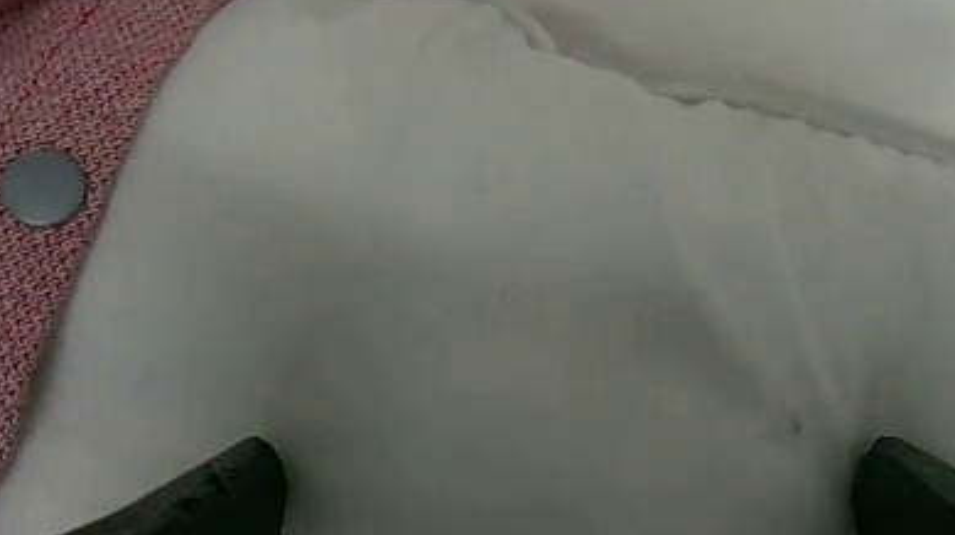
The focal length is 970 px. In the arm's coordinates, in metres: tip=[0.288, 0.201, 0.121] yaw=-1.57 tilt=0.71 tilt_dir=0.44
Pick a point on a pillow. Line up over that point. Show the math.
Pillow: at (573, 337)
Where the gripper would land: (568, 460)
Offset right in the picture ≈ 0.000 m
Offset up in the picture ≈ 0.019 m
Picture right, in the arm's axes = (cos(yaw), sin(yaw)) = (cos(-1.57), sin(-1.57)) = (0.001, -1.000)
Picture up, in the arm's axes = (-sin(yaw), cos(yaw)) = (1.000, 0.001)
Move = offset right * picture right + offset up * picture up = 0.000 * (0.001, -1.000) + 0.019 * (1.000, 0.001) = (0.019, 0.000) m
Target = tip + move = (0.288, 0.201) + (0.019, 0.000) = (0.307, 0.201) m
Length of the move = sqrt(0.019^2 + 0.000^2) = 0.019 m
Lined up before moving (within 0.02 m)? 0.019 < 0.02, so yes
